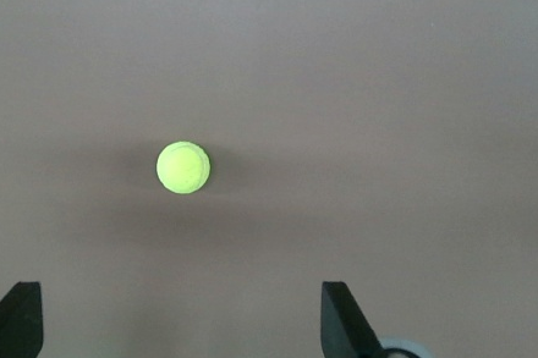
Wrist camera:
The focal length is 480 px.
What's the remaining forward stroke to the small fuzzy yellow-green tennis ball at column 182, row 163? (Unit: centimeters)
Approximately 41 centimeters.

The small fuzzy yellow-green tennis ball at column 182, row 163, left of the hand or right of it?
The answer is left.

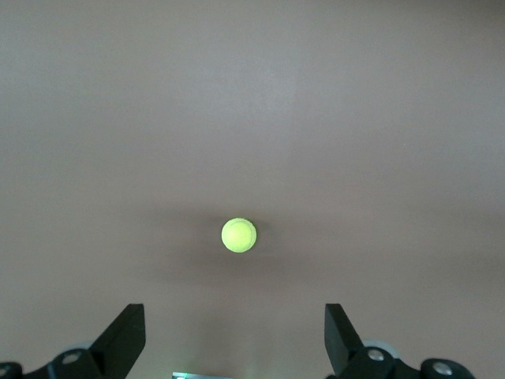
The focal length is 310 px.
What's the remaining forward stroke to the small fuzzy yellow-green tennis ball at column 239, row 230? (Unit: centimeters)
Approximately 39 centimeters.

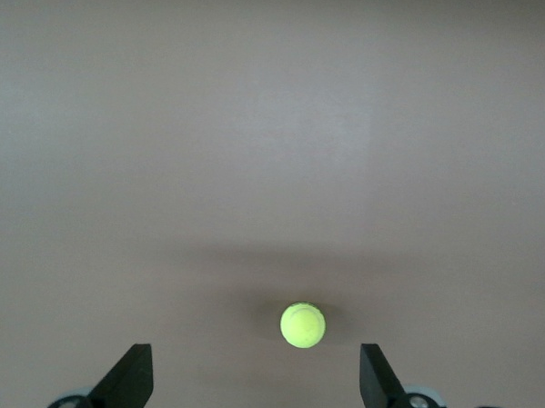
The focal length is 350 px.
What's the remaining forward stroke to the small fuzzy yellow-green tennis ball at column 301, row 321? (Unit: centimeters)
Approximately 33 centimeters.

